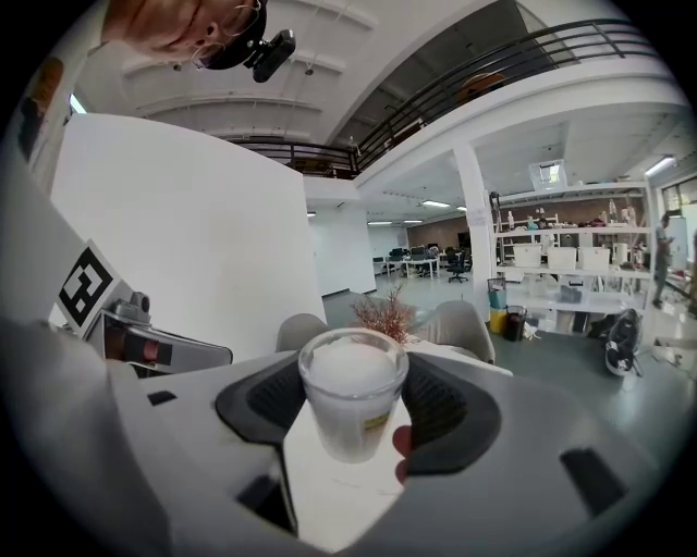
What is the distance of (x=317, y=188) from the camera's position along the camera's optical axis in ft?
10.387

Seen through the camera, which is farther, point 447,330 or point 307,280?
point 307,280

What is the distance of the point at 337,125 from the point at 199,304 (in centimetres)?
520.9

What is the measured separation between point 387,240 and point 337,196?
2.779m

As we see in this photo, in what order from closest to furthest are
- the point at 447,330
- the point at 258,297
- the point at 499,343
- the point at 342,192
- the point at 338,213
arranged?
the point at 447,330, the point at 258,297, the point at 499,343, the point at 342,192, the point at 338,213

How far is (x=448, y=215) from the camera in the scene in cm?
487.2

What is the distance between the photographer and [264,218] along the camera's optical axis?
45.41 inches

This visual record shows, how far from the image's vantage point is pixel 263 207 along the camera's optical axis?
1147 millimetres

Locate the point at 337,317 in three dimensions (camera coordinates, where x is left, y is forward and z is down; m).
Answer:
(0.288, 3.311, 0.850)

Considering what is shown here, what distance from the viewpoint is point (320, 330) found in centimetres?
103.4

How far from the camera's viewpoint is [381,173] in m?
2.802

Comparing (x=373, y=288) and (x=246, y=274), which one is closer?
(x=246, y=274)

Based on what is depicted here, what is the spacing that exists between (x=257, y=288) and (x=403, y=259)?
195.86 inches

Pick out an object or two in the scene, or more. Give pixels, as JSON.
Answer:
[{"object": "frosted cup", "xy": [352, 391]}]

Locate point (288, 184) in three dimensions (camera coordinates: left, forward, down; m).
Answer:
(0.587, 1.366, -0.853)

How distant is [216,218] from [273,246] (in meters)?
0.465

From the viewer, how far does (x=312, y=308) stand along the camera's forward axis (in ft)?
4.806

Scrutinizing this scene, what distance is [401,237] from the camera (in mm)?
5773
